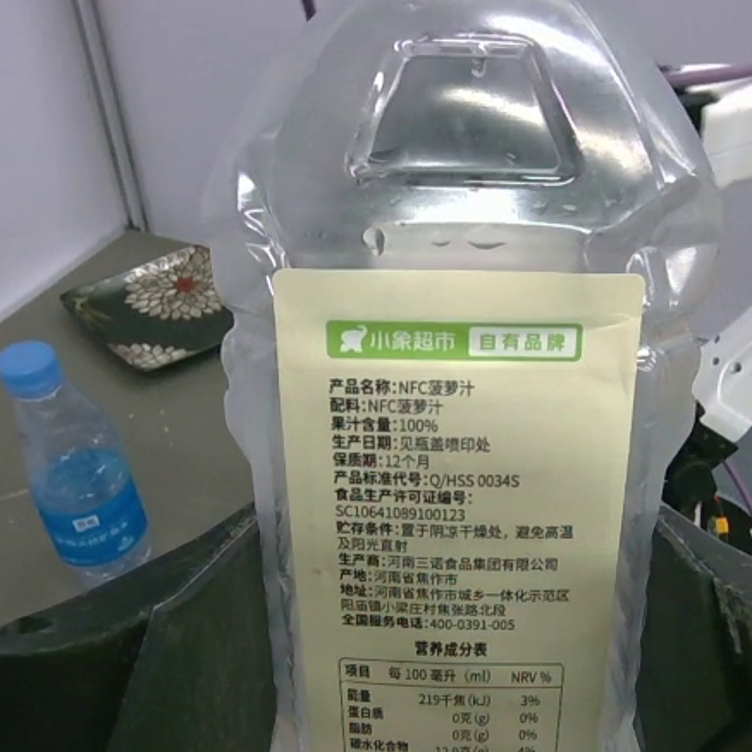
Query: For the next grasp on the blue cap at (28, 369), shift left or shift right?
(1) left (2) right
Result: (1) left
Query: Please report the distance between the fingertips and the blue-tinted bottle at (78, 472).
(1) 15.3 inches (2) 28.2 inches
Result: (1) 15.3 inches
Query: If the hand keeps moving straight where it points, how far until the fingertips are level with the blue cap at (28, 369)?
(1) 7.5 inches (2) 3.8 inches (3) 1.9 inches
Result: (1) 7.5 inches
